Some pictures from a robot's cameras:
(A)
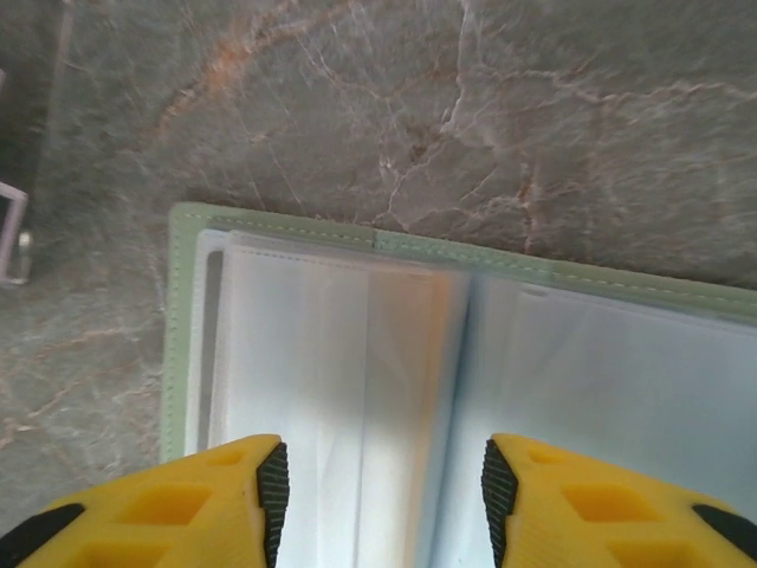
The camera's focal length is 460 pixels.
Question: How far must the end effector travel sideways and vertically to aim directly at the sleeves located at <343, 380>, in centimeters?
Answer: 1.0 centimetres left, 0.3 centimetres up

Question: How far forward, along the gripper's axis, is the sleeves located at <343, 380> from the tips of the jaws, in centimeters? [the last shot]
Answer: 2.0 centimetres

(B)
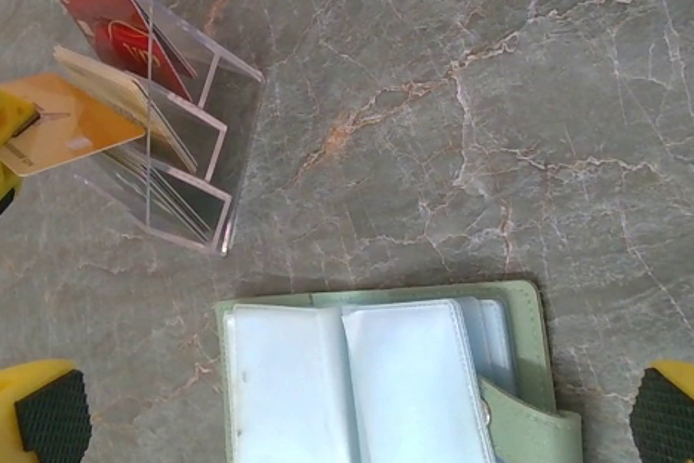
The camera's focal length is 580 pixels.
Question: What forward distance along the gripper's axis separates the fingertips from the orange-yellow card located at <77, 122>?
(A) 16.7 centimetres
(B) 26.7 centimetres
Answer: A

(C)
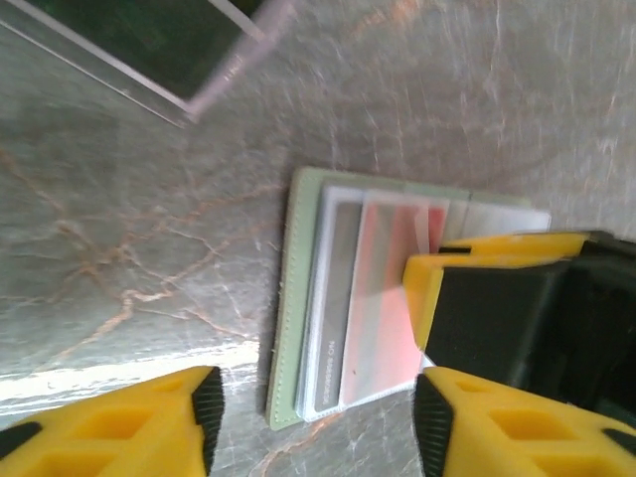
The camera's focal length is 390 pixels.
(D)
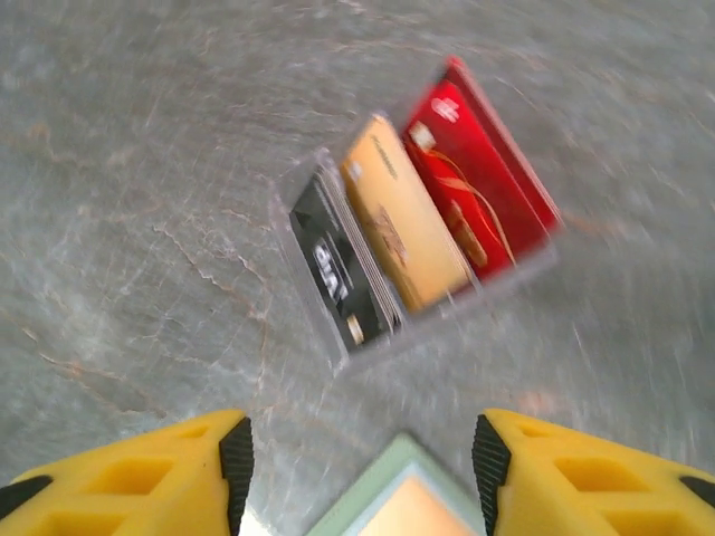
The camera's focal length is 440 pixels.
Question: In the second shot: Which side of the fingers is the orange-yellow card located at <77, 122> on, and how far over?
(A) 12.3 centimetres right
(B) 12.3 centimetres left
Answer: B

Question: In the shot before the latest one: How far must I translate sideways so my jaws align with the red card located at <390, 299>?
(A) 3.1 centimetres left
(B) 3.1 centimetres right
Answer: B

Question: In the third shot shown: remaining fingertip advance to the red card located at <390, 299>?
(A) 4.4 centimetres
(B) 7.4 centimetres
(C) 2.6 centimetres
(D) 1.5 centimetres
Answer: B

